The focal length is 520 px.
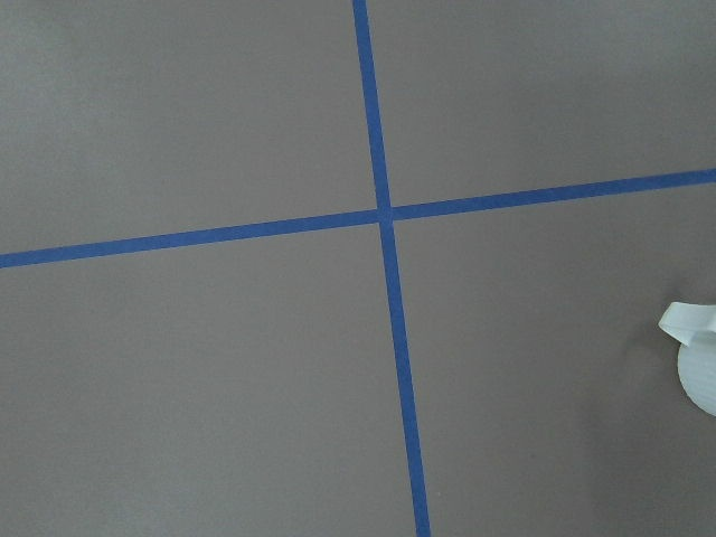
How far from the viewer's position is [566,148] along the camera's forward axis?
376 millimetres

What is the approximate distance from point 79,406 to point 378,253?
0.802 feet

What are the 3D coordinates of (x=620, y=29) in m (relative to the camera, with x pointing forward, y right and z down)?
(0.378, 0.191, -0.177)

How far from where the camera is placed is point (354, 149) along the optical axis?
0.380m

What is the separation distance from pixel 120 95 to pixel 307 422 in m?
0.276

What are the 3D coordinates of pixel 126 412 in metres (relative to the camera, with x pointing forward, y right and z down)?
(0.378, -0.168, 0.102)

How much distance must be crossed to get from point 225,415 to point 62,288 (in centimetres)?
15.2

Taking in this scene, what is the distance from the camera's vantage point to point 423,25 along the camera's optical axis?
0.381 meters

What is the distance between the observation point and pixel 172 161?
382 mm

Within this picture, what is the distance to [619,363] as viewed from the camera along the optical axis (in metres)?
0.371

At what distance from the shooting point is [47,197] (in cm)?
38.3

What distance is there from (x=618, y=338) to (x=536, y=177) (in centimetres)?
12.9

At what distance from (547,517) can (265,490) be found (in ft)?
0.662

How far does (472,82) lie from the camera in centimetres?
37.9

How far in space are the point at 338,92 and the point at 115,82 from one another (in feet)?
0.542

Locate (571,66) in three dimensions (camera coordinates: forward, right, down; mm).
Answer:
(378, 155, -149)

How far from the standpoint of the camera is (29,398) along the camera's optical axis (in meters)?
0.379

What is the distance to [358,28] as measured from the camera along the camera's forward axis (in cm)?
38.2
